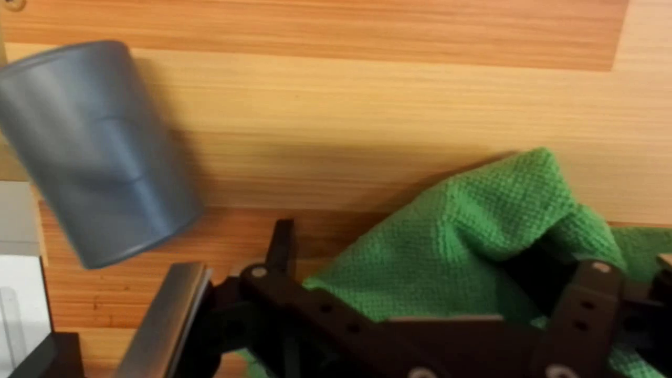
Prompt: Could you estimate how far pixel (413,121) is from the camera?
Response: 15.1 cm

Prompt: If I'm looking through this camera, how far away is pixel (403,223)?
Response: 14.0 cm

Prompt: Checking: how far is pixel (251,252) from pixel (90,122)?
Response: 7.8 cm

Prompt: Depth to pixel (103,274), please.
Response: 16.8 cm

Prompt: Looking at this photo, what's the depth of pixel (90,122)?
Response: 11.9 cm

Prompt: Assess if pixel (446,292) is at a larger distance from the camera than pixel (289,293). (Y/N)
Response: Y

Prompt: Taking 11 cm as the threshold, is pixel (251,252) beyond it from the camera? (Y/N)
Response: Y

